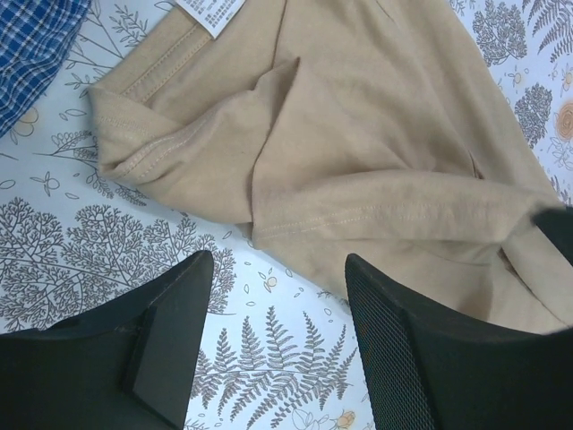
- The spot at pixel x=177, y=74 and the spot at pixel x=443, y=70: how much farther off is the second one in meters?
- 0.080m
- Kindly provide the distance between the spot at pixel x=380, y=28 and the tan shirt at x=376, y=134. Answer in meters.
- 0.070m
- Tell me the distance from the camera to the tan shirt at x=376, y=134. Answer in meters.
- 0.257m
- nearer the camera? the spot at pixel x=150, y=415 or the spot at pixel x=320, y=43
- the spot at pixel x=150, y=415
- How far are the spot at pixel x=443, y=70 and the spot at pixel x=380, y=413 from each other in meters?
- 0.271m
